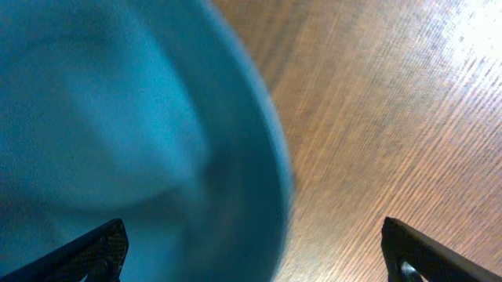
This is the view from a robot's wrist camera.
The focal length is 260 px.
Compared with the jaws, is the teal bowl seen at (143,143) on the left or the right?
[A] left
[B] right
[A]
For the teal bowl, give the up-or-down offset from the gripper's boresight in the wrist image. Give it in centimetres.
up by 1.4 centimetres
